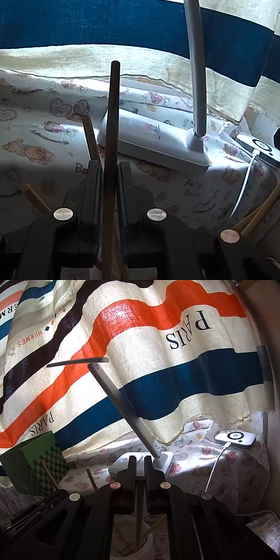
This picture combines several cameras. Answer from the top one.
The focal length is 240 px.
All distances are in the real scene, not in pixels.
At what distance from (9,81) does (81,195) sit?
218 millimetres

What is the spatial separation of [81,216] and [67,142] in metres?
0.17

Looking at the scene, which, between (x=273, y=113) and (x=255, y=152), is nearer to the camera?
(x=273, y=113)

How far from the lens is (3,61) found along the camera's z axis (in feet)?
0.78

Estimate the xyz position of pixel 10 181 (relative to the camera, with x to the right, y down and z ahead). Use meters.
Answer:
(-0.112, 0.040, 0.188)

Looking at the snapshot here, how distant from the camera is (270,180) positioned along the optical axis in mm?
376

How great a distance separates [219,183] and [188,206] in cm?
5.3

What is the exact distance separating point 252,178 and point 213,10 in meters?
0.26

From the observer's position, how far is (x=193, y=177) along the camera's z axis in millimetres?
280

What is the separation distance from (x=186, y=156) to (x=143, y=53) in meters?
0.14

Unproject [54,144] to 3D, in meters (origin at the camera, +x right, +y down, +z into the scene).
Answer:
(-0.085, 0.005, 0.227)

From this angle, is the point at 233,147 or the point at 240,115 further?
the point at 233,147

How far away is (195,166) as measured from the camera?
25.9 cm

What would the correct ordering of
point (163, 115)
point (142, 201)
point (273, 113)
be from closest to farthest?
point (142, 201) < point (273, 113) < point (163, 115)

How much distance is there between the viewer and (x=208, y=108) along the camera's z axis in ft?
0.90

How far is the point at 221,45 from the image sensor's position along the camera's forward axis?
232 mm

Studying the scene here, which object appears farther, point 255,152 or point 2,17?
point 255,152

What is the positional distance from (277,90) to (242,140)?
0.12m

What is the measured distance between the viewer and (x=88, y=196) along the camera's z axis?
93 mm

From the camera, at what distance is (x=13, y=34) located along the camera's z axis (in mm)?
229

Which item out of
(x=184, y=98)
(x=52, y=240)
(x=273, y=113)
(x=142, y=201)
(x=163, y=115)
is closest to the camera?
(x=52, y=240)

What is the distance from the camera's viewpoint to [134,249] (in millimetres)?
73

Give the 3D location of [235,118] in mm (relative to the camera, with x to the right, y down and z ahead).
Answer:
(108, -21, 254)
